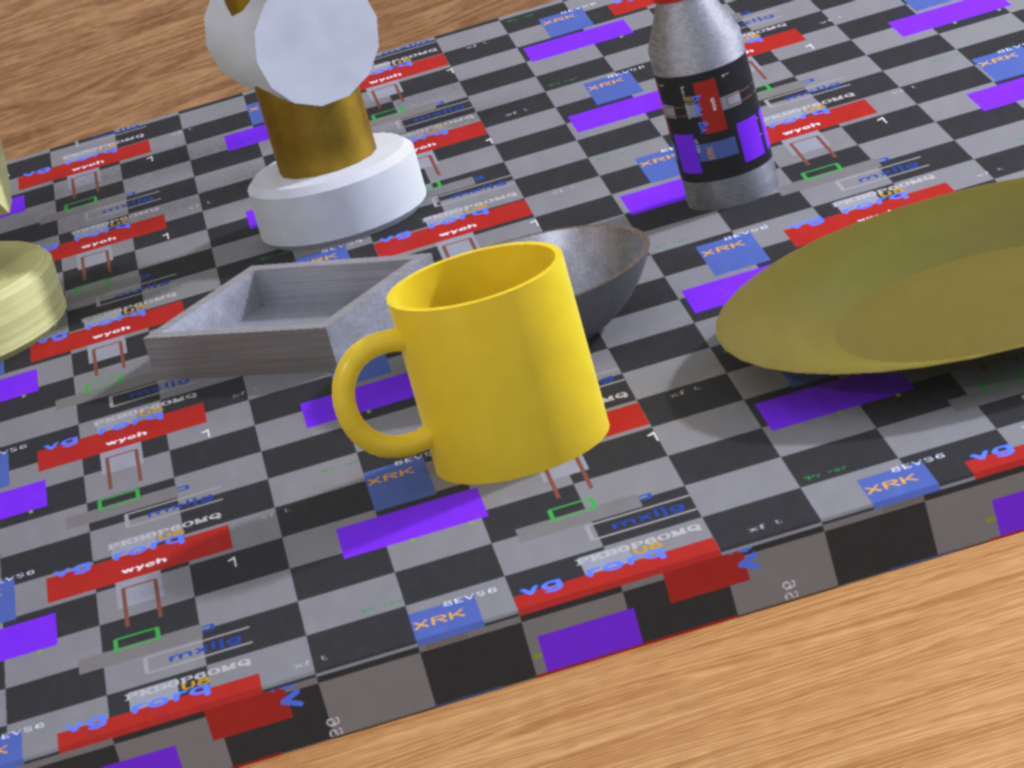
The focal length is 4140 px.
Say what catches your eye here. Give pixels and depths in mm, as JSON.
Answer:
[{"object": "tray", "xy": [281, 318], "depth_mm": 2081}]

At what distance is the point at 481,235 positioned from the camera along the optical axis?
7.016 ft

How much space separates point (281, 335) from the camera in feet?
6.540

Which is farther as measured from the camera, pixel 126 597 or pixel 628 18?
pixel 628 18

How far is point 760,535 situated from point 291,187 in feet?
2.033

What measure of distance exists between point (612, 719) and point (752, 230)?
1.288 metres

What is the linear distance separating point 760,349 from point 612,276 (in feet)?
0.395

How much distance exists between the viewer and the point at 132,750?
1.620 meters

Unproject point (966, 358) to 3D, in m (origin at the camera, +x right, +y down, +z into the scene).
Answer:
(0.187, -0.010, 1.702)

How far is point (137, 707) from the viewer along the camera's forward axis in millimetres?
1636

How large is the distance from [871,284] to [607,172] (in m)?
0.341

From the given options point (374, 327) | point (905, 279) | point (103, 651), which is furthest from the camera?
point (374, 327)

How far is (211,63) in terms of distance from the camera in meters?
4.225

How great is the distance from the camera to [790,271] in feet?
6.183

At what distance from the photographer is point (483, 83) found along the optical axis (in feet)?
8.007

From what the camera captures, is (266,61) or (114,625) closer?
(114,625)

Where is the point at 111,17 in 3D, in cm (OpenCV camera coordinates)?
(-40.4, -37.0, 417.6)

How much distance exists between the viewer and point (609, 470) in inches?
68.92
